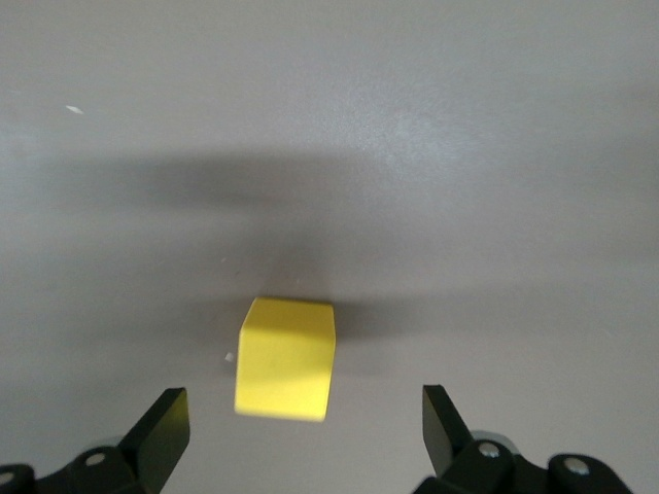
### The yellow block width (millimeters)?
50mm

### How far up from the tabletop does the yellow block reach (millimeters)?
50mm

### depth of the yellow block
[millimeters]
210mm

